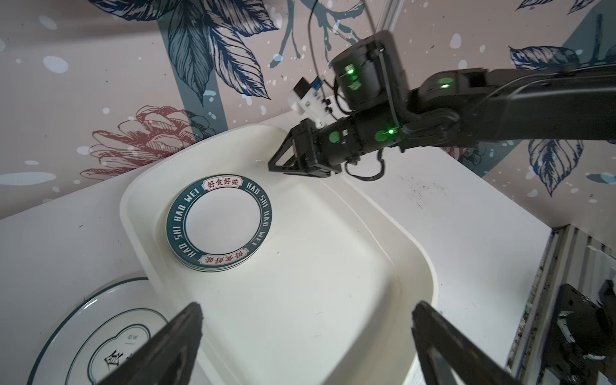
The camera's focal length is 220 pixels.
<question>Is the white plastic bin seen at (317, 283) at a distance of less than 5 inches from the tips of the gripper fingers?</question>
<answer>no</answer>
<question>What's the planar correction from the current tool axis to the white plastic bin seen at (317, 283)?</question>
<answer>0.9 inches right; 9.0 inches down</answer>
